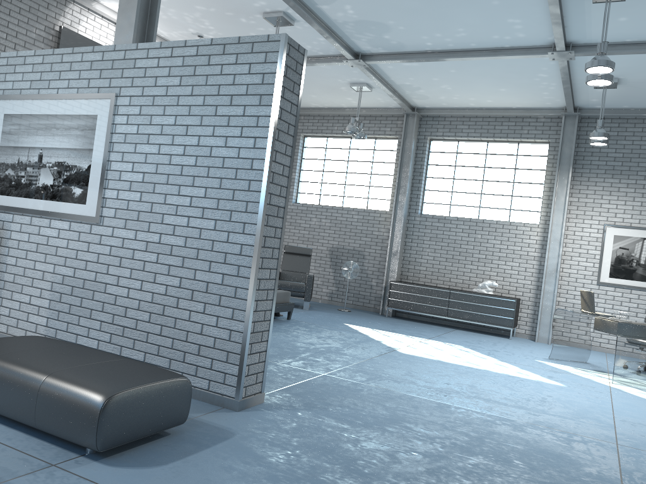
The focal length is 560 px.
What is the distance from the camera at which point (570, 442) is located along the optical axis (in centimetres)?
390

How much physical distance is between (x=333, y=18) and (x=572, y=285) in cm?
595

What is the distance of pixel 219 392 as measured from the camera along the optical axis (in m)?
3.72

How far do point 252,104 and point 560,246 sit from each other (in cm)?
726

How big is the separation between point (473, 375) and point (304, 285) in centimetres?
447

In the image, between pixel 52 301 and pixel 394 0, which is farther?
pixel 394 0

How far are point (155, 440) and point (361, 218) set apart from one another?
8.59m

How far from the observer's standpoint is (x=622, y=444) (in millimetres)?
4003

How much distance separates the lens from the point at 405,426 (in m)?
3.77

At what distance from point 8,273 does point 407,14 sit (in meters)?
5.08

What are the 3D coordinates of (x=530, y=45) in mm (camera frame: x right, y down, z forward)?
(2624, -2488, 7083)

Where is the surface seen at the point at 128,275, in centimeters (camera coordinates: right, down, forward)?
(-144, 25, 415)

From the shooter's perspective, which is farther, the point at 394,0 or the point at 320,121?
the point at 320,121

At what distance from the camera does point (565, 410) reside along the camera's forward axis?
15.8 feet

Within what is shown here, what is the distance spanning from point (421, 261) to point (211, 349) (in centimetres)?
738

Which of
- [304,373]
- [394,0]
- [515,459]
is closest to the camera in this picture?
[515,459]

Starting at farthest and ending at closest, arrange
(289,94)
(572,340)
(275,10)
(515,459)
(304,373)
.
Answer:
(572,340), (275,10), (304,373), (289,94), (515,459)

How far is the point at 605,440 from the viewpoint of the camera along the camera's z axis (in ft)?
13.3

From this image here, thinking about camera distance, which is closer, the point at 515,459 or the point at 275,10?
the point at 515,459

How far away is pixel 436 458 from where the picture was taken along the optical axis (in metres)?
3.24

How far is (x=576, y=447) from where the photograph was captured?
381 centimetres

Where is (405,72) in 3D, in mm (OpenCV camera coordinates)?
(1279, -2641, 8690)

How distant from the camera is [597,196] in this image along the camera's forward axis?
940 cm
